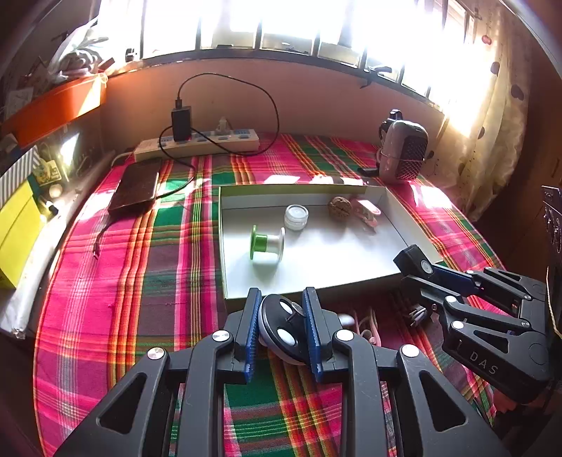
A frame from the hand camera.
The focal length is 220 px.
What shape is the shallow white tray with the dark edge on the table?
Rectangular

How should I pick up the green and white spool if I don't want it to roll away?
Grip it gently by both rims

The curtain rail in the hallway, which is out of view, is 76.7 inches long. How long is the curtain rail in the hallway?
The hallway curtain rail is 76.7 inches long.

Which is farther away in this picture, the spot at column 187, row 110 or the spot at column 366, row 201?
spot at column 187, row 110

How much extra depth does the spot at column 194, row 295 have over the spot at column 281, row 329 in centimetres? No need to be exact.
8

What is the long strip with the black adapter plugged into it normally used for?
Powering several electrical devices

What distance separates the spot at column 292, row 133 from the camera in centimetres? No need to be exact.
52

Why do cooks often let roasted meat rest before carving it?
Resting helps the meat hold on to its juices when it is cut.

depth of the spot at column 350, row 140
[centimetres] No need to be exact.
55

